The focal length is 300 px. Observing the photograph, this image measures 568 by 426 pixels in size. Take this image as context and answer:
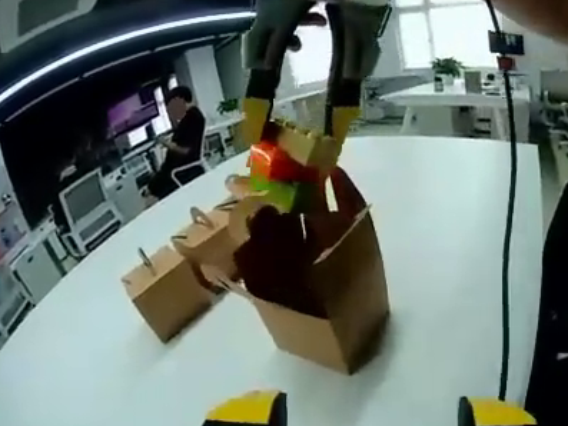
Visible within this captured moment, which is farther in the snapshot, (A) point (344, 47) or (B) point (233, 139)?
(B) point (233, 139)

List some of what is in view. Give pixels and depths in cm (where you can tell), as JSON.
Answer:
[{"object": "opened brown paper box", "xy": [328, 293], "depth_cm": 21.9}, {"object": "white round table", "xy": [99, 379]}]

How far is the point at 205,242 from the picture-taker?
0.43 m

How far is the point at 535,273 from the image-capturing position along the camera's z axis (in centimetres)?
26.9

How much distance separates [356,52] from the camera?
7.91 inches

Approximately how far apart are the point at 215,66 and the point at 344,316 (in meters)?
6.82

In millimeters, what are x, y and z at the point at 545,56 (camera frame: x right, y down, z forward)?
(3353, -2486, 2635)

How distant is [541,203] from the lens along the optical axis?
1.269ft

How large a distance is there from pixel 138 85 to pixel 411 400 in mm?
6764

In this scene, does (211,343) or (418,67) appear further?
(418,67)

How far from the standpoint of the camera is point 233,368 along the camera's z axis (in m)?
0.31

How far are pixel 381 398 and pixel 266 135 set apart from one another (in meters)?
0.24

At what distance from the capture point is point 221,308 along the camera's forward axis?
416mm

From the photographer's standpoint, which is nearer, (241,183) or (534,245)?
(534,245)

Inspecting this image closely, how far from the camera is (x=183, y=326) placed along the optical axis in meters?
0.40

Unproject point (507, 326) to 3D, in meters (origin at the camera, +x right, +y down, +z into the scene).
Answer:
(0.219, 0.110, 0.224)

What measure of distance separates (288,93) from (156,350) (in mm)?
5694

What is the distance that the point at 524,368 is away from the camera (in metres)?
0.18
